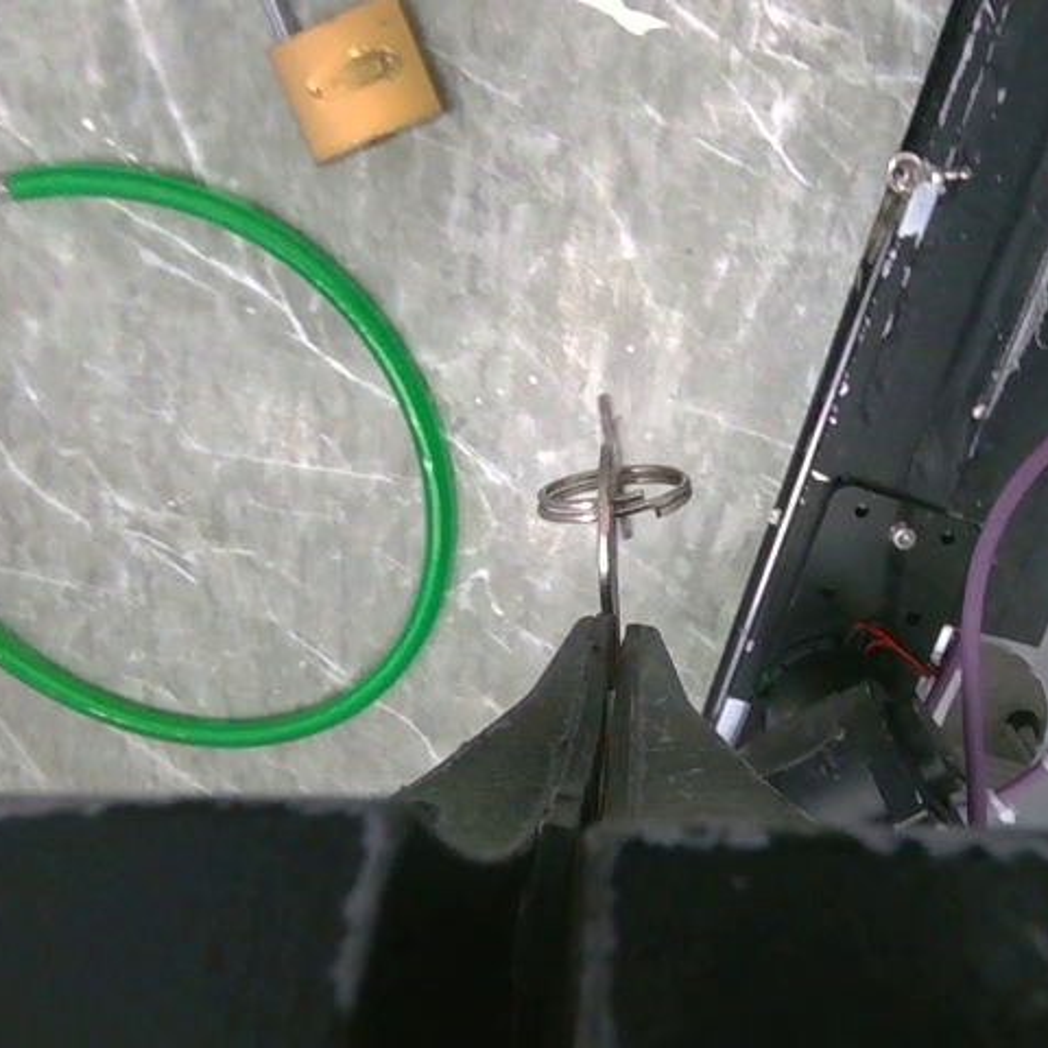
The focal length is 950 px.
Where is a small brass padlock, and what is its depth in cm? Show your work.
Position in the image: (348, 64)
Endpoints: (291, 105), (420, 51)
Span in the image = √((420 - 291)² + (105 - 51)²) = 140 px
Real span ≈ 5.5 cm
Depth = focal length · real span / span in the image = 950 · 5.5 / 140 = 37.3 cm
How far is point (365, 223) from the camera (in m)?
0.394
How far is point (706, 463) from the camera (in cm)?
41.9
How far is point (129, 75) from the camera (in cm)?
38.0
